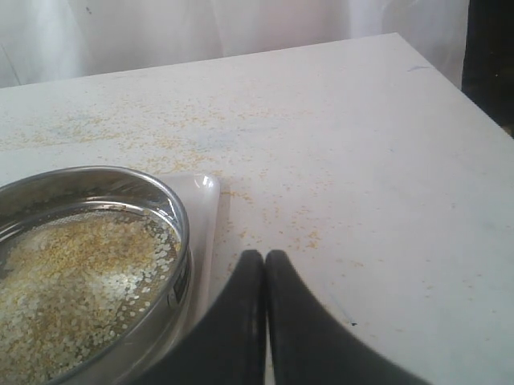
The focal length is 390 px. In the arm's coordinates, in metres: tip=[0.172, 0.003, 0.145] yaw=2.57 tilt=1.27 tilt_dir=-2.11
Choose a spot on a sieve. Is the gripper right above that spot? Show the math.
Sieve: at (86, 230)
Spot straight below the gripper: below the image
Gap right in the image ≈ -0.167 m
Gap up in the image ≈ 0.178 m
Image right, in the arm's axes = (cos(yaw), sin(yaw)) = (cos(2.57), sin(2.57)) = (-0.841, 0.541)
Image up, in the arm's axes = (-sin(yaw), cos(yaw)) = (-0.541, -0.841)
Move = gap right × image right + gap up × image up = -0.167 × (-0.841, 0.541) + 0.178 × (-0.541, -0.841) = (0.044, -0.240) m
New position = tip + move = (0.172, 0.003) + (0.044, -0.240) = (0.216, -0.237) m
Length of the move = √(0.044² + (-0.240)²) = 0.244 m
Lined up (within 0.02 m)? 0.244 ≥ 0.02, so no
